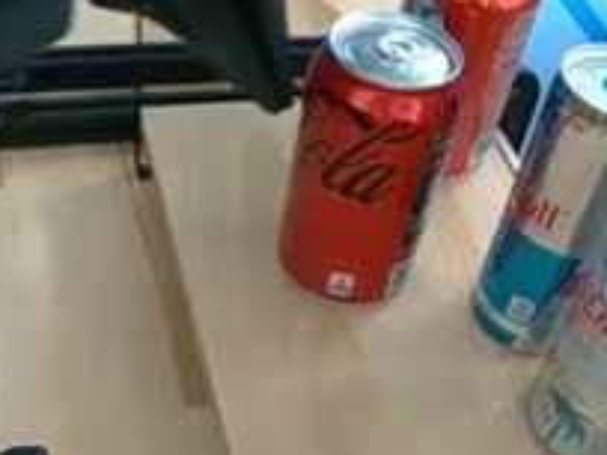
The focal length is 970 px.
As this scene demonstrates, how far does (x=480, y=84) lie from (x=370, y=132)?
123 millimetres

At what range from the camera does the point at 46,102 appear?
0.579 meters

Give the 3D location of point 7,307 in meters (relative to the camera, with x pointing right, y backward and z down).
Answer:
(-0.148, -0.486, 0.041)

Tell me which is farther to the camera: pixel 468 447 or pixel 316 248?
pixel 316 248

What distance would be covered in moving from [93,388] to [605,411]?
233 millimetres

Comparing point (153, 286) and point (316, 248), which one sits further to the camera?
point (153, 286)

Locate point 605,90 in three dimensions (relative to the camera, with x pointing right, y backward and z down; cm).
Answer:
(11.4, -37.1, -5.1)

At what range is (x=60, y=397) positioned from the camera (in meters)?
0.449

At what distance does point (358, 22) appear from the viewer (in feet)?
1.322

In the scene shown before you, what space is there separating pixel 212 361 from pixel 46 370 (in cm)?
9.2

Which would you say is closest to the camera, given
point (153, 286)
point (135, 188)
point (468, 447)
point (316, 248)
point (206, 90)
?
point (468, 447)

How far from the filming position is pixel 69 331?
479 millimetres

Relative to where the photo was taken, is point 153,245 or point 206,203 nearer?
point 206,203

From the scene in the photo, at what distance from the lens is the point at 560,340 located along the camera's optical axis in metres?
0.386

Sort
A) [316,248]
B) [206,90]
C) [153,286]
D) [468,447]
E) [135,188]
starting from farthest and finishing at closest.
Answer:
[206,90], [135,188], [153,286], [316,248], [468,447]

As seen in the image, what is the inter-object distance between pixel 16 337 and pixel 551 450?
0.258 m

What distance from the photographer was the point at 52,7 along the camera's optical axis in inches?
11.81

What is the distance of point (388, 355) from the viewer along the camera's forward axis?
434 millimetres

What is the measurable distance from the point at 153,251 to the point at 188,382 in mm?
91

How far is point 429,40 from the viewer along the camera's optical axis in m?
0.401

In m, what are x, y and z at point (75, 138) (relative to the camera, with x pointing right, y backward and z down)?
(-0.133, -0.579, -0.051)

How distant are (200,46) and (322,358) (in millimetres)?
151

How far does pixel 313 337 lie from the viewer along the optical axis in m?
0.436
